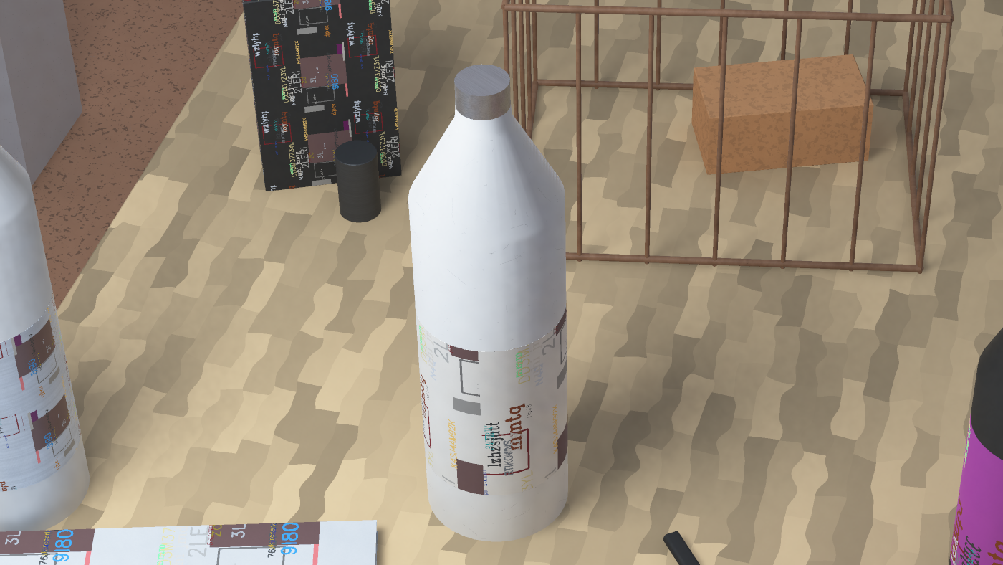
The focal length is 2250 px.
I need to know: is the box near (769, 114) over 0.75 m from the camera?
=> Yep.
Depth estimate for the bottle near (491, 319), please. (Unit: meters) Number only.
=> 1.26
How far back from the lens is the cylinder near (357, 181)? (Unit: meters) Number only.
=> 1.60
